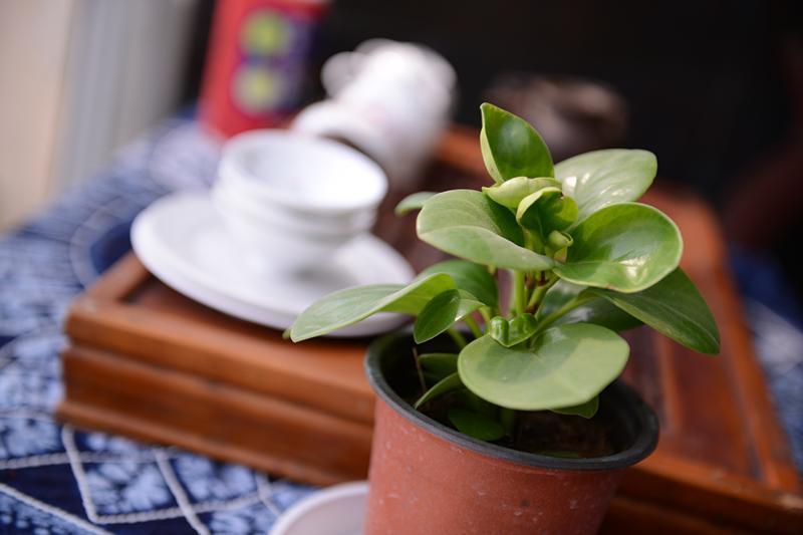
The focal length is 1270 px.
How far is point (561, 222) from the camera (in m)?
0.489
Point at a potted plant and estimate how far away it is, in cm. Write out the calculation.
Pixel: (525, 350)
Edge pixels: (441, 531), (600, 152)
Span in the image = sqrt((600 - 441)**2 + (531 - 152)**2) = 411 px
Actual span ~ 16.0 cm
Distance from the camera = focal length * actual span / span in the image = 1270 * 16.0 / 411 = 49.4 cm
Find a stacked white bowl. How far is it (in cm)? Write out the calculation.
Pixel: (294, 198)
Edge pixels: (212, 192), (380, 200)
Span in the image = sqrt((380 - 212)**2 + (200 - 192)**2) = 168 px
Actual span ~ 9.2 cm
Distance from the camera = focal length * actual span / span in the image = 1270 * 9.2 / 168 = 69.5 cm
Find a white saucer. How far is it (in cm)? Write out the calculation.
Pixel: (244, 289)
Edge pixels: (131, 239), (403, 317)
Span in the image = sqrt((403 - 131)**2 + (317 - 239)**2) = 283 px
Actual span ~ 15.8 cm
Distance from the camera = focal length * actual span / span in the image = 1270 * 15.8 / 283 = 70.9 cm
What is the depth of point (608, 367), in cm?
44.4
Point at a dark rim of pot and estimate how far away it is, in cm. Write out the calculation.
Pixel: (514, 455)
Edge pixels: (373, 388), (652, 449)
Span in the image = sqrt((652 - 373)**2 + (449 - 388)**2) = 286 px
Actual span ~ 11.3 cm
Distance from the camera = focal length * actual span / span in the image = 1270 * 11.3 / 286 = 50.2 cm
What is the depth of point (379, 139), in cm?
93.5
